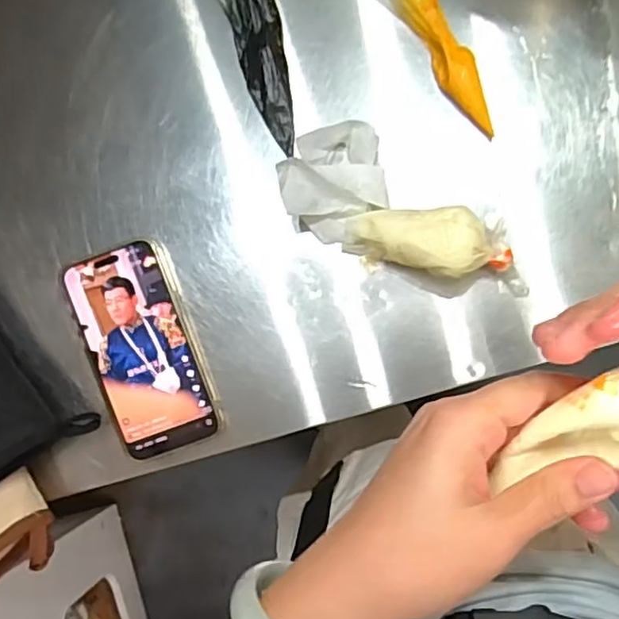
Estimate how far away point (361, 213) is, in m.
0.44
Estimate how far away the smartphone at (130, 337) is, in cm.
48.5
